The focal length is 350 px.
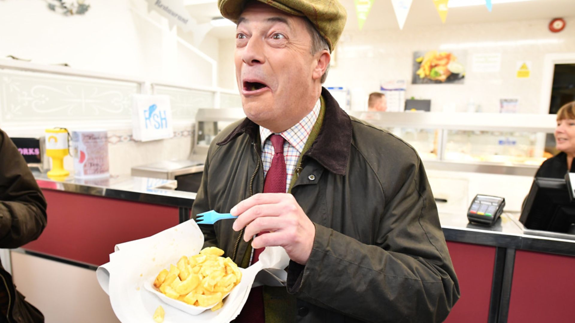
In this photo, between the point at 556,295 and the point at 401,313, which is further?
the point at 556,295

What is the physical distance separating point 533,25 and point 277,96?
24.9 feet

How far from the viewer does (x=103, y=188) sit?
2014 millimetres

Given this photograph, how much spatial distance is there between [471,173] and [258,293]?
2.53 metres

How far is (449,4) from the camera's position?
17.8 feet

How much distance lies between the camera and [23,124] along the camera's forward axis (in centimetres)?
212

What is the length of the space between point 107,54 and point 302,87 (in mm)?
5428

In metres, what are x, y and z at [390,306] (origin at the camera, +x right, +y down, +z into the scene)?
(0.26, 0.37, 0.89)

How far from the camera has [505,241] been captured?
1387 mm

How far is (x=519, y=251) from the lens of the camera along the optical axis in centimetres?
139

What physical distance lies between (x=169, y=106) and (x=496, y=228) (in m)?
2.64

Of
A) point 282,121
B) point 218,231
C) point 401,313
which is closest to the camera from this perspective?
point 401,313

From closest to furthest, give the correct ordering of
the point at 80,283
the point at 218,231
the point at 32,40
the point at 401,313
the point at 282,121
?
the point at 401,313
the point at 282,121
the point at 218,231
the point at 80,283
the point at 32,40

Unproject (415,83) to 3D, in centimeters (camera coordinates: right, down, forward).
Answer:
(270, -164, 739)

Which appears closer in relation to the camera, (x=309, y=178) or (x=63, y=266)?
(x=309, y=178)

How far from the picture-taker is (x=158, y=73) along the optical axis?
654 cm

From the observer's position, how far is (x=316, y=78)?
3.66 feet

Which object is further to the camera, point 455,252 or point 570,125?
point 570,125

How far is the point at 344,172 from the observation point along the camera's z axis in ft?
3.40

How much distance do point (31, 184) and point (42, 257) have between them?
969 millimetres

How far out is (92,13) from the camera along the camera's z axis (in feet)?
16.8

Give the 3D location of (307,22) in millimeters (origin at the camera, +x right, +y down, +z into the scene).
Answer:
(59, -410, 1030)

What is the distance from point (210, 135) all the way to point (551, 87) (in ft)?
21.6
